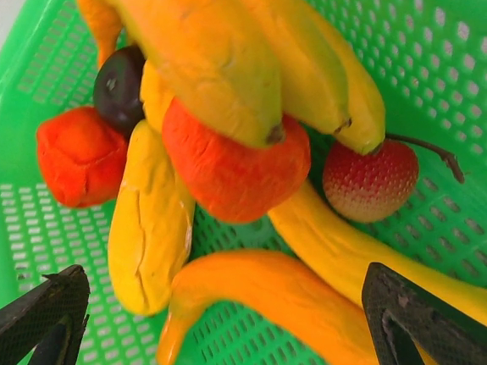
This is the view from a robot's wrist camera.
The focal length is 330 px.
### Looking down the gripper's axis, how far ahead of the tips is the strawberry seen at (368, 180)? Measure in centimeters. Leave out the unit.
4.8

### Looking down the gripper's axis, how far ahead of the tips is the red-orange fruit seen at (233, 171)? Measure in centimeters. Leave out the unit.
2.9

### Looking down the gripper's axis, how far ahead of the tips is the dark plum seen at (118, 89)? Measure in centimeters. Leave out the unit.
13.8

### Is the strawberry seen at (368, 180) on the gripper's right or left side?
right

### The dark plum seen at (118, 89) - right of the hand or not? Answer yes or no.
No.

### side-to-side offset of the red-orange fruit seen at (233, 171) from fingertips
Measure in centimeters.
right 0.2

